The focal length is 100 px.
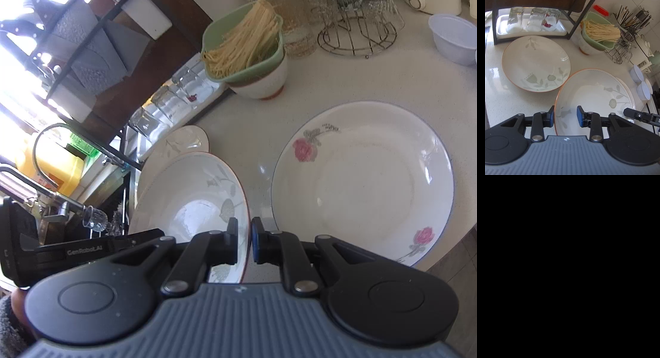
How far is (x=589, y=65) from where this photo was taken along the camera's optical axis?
372mm

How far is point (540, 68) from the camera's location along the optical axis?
0.265 metres

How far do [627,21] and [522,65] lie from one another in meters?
0.662

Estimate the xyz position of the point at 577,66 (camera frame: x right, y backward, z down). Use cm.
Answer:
(1.8, -33.9, -7.3)

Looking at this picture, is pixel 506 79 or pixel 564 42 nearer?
pixel 506 79

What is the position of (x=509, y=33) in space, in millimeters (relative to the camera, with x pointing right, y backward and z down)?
(-203, -245, -177)

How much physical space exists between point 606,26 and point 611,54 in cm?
22.4

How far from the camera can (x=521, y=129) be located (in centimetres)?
7.3

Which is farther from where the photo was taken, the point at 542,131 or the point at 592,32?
the point at 592,32

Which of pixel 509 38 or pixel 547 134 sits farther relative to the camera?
pixel 509 38

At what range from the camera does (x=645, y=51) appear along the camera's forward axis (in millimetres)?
513

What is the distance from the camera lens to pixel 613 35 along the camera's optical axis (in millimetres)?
311

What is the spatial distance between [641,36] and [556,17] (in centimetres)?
60.1

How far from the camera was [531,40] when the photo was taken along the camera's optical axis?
26.3 cm

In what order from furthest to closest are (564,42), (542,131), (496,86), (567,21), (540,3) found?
(567,21), (564,42), (540,3), (496,86), (542,131)

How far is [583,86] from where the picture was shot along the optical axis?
17.4 cm

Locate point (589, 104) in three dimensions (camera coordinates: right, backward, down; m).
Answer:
(0.030, -0.177, 0.030)

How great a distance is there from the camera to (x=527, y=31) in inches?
10.76

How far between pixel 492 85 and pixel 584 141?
0.773 feet

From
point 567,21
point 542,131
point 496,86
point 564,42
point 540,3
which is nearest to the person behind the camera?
point 542,131

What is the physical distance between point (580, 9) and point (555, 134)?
45.9cm

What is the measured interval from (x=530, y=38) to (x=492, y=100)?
20.4cm

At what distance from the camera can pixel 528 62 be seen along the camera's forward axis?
0.253 meters
